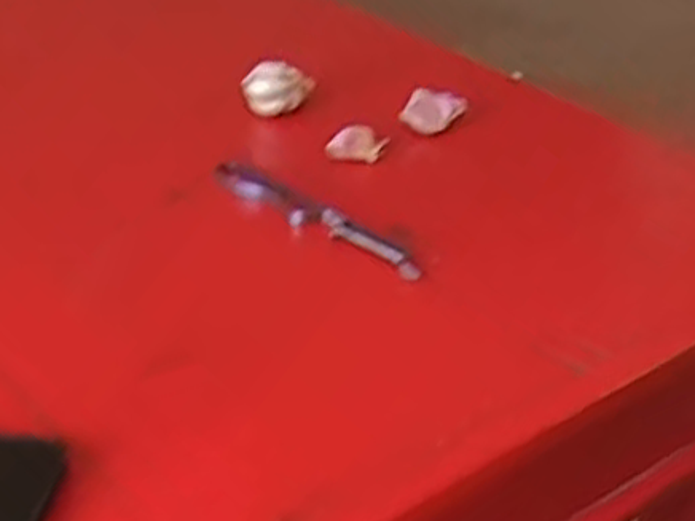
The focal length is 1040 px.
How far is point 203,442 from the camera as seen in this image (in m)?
0.462

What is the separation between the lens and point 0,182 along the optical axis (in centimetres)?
64.9

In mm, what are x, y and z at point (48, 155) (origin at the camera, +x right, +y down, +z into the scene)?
(-196, -69, 677)

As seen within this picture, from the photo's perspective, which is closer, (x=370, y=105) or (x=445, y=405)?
(x=445, y=405)

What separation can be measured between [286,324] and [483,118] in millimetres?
254

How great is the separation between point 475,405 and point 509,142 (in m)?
0.249

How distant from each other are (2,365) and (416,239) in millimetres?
241

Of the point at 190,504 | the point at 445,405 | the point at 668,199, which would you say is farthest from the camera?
the point at 668,199

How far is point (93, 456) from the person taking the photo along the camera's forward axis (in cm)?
44.9

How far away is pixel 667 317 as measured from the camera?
56.0cm

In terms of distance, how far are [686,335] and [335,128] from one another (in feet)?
0.925

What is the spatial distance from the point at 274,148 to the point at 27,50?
0.217m

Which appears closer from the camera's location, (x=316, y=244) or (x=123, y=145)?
(x=316, y=244)

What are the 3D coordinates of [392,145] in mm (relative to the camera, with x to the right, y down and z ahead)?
(31, -77, 701)

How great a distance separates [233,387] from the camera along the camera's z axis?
19.49 inches

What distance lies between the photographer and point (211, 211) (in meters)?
0.632

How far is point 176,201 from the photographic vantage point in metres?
0.632

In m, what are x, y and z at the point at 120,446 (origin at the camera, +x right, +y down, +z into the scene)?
(-0.101, 0.083, 0.457)

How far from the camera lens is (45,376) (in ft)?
1.623

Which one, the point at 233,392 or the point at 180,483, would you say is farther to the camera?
the point at 233,392

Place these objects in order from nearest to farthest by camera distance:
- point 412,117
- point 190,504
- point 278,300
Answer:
point 190,504 < point 278,300 < point 412,117

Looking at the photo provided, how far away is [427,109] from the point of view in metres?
0.720

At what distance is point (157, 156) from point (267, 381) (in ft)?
0.761
